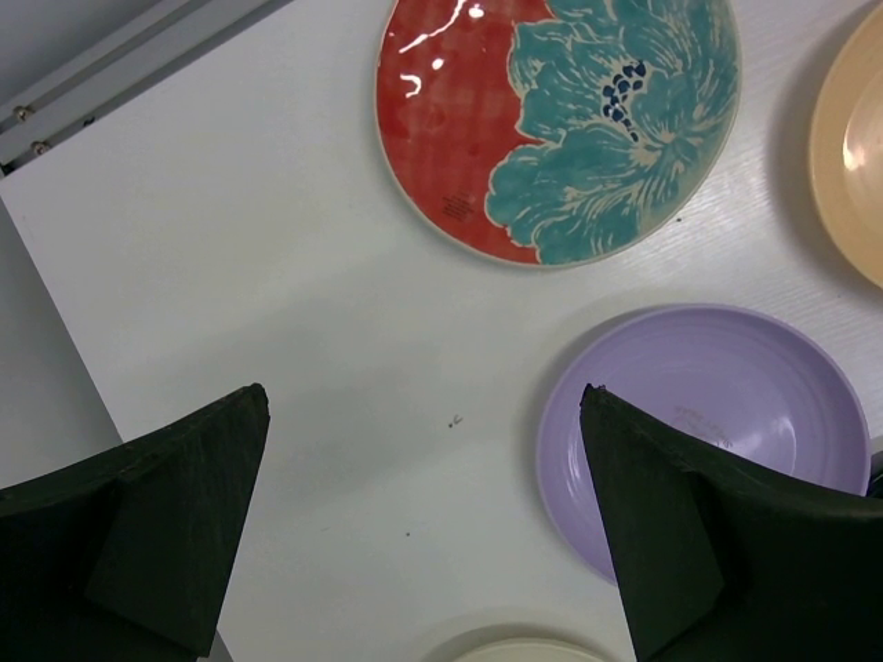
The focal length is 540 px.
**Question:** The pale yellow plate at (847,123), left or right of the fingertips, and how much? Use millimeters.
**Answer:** Roughly 247 mm right for the pale yellow plate at (847,123).

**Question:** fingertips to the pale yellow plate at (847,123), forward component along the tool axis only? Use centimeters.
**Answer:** Looks like 21.6 cm.

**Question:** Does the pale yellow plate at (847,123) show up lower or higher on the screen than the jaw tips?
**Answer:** The pale yellow plate at (847,123) is higher in the photo.

